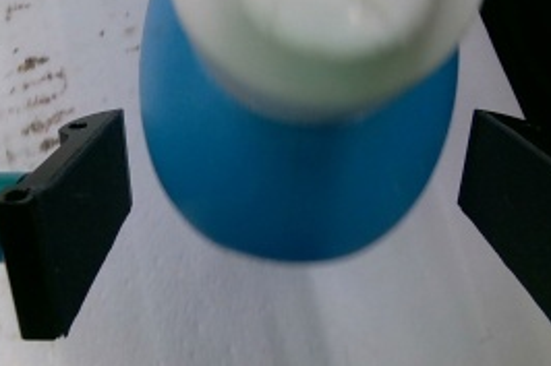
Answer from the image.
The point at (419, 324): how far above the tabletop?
0.000 metres.

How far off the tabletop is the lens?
0.229 metres.

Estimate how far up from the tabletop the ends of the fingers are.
0.116 metres.

